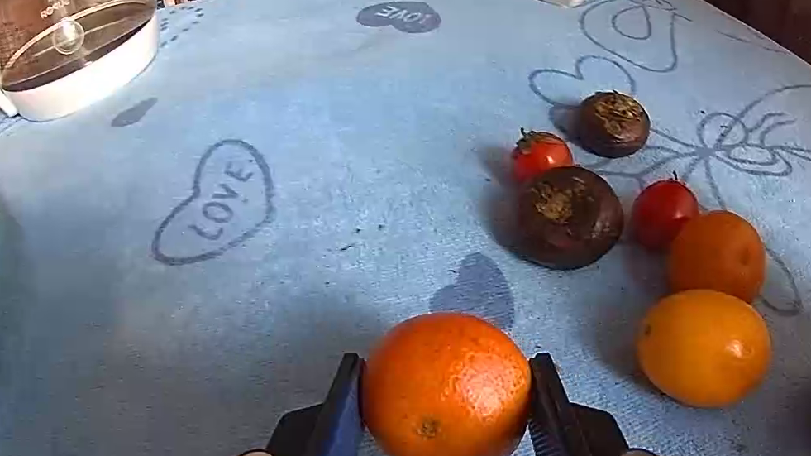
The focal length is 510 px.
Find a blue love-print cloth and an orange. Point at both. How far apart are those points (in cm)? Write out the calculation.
Blue love-print cloth: pixel (298, 182), depth ≈ 22.8 cm
Orange: pixel (446, 384), depth ≈ 10.0 cm
Difference across the image ≈ 8.7 cm
Depth difference = 22.8 − 10.0 = 12.8 cm
Distance = √(difference across the image² + depth difference²) = √(8.7² + 12.8²) = 15.5 cm
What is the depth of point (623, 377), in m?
0.158
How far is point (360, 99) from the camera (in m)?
0.279
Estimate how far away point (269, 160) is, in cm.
23.9
